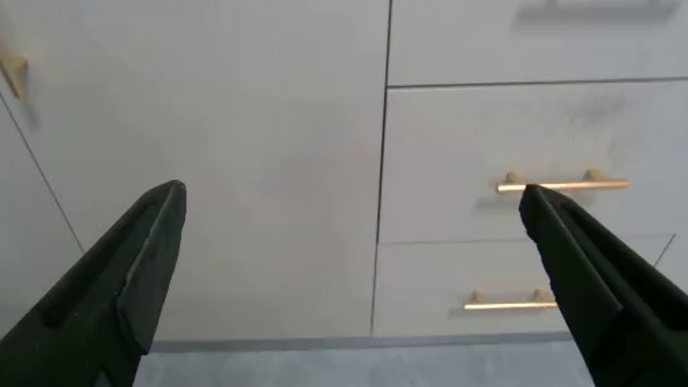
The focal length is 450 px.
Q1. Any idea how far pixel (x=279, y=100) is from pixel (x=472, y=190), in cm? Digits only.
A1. 26.2

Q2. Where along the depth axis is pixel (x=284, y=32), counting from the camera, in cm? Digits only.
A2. 42.8

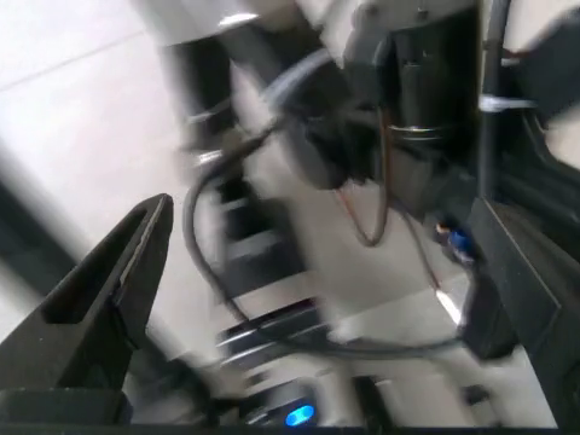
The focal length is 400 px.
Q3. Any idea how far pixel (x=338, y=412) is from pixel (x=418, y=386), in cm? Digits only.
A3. 30.6

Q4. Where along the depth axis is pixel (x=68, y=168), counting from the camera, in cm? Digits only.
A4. 71.7

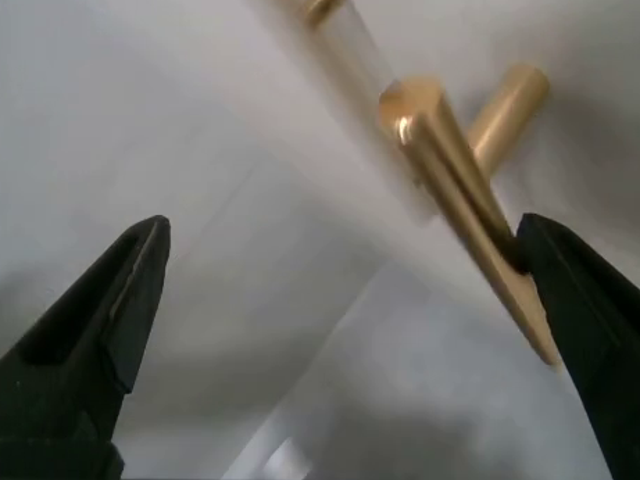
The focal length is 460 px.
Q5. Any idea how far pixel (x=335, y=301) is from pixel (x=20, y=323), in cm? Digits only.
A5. 54.8

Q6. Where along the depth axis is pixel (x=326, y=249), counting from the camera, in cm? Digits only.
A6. 84.5

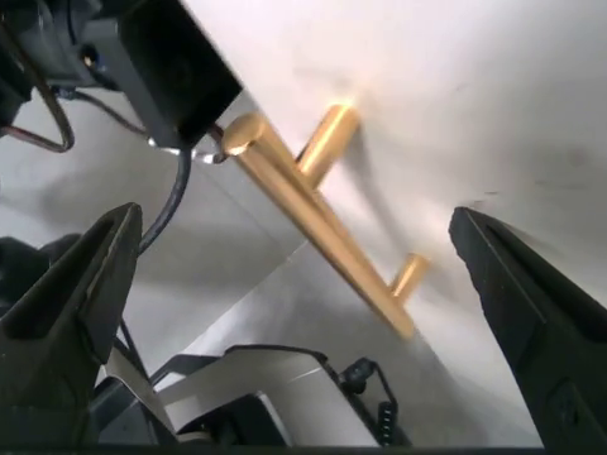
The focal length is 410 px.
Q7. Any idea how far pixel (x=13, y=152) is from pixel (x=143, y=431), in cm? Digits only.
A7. 47.5

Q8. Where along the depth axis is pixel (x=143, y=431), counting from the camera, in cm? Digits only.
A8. 41.8

